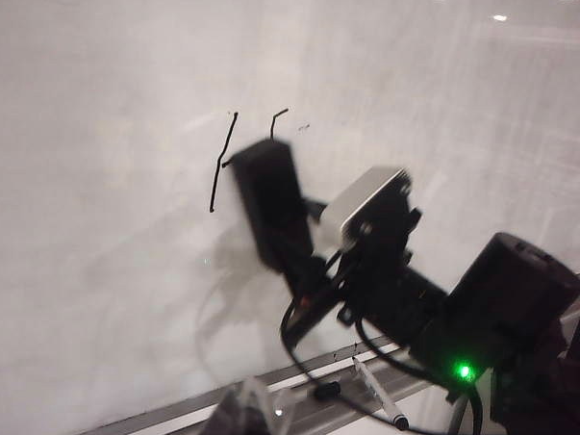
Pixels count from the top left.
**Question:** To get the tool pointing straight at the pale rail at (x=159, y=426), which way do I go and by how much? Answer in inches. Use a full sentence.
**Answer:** Lining the jaws up with the pale rail at (x=159, y=426) requires a translation of 4.5 in left and 12.0 in down.

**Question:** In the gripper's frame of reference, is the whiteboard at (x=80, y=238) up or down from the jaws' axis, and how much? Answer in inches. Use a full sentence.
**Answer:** The up/down offset of the whiteboard at (x=80, y=238) from the tool axis, in gripper coordinates, is 3.4 in down.

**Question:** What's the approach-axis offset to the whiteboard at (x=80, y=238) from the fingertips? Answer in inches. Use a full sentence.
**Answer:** The gripper's remaining advance to be level with the whiteboard at (x=80, y=238) is 8.6 in.

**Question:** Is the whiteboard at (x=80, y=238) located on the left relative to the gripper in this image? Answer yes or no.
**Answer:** Yes.

